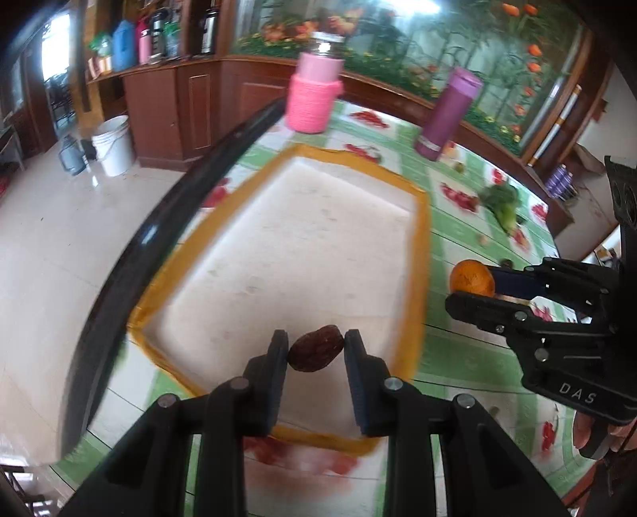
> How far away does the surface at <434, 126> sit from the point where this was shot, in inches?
Approx. 14.8 in
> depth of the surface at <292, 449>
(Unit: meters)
Approx. 0.145 m
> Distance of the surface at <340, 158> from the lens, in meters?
Approx. 0.285 m
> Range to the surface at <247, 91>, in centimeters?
Approx. 98.7 cm
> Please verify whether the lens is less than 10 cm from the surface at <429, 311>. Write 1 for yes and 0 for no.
0
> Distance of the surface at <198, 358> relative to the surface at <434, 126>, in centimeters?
Approx. 52.8 cm
